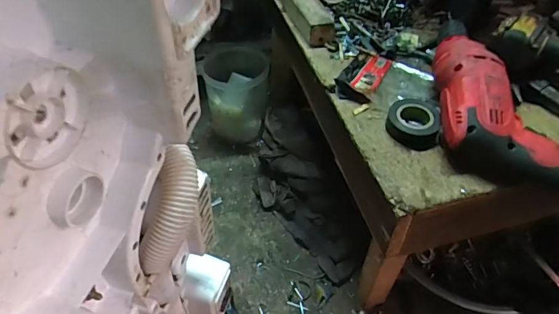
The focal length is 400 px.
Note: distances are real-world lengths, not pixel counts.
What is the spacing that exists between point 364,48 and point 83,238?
441mm

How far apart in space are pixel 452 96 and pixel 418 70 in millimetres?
113

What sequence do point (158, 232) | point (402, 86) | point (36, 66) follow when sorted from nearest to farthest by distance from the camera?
point (36, 66), point (158, 232), point (402, 86)

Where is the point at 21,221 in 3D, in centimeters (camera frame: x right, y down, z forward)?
(-12.8, 3.2, 19.8)

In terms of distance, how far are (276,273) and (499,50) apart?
0.485 metres

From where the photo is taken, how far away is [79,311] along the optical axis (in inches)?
10.65

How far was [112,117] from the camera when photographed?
0.293 m

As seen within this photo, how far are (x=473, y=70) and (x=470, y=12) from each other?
0.560 ft

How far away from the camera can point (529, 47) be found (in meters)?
0.465

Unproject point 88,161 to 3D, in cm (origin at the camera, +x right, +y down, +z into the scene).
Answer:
(-13.3, 0.3, 27.7)

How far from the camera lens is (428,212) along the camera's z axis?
411 mm

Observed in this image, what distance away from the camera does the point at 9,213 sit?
0.614ft

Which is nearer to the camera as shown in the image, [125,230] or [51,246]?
[51,246]

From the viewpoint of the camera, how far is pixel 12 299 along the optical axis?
24.2 cm

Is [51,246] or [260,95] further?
[260,95]

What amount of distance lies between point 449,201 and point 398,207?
0.054 metres

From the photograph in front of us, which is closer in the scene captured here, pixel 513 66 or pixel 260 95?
pixel 513 66

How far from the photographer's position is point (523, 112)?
0.489 metres

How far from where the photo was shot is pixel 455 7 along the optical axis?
0.580 meters

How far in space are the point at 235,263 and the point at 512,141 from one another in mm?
492

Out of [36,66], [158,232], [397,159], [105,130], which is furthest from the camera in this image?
[397,159]

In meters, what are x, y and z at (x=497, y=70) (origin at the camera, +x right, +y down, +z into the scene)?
(0.244, -0.097, 0.447)

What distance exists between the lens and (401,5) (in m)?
0.596
